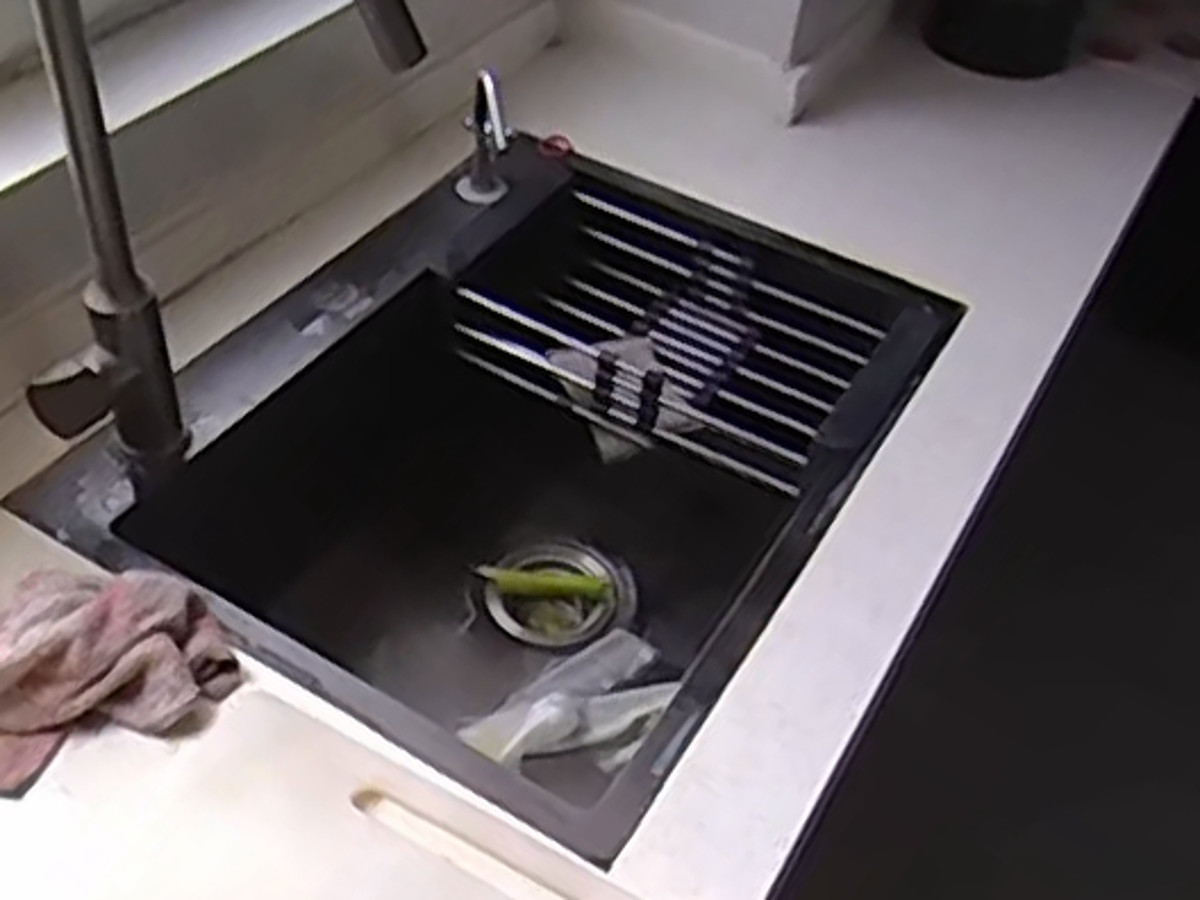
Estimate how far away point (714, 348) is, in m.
1.051
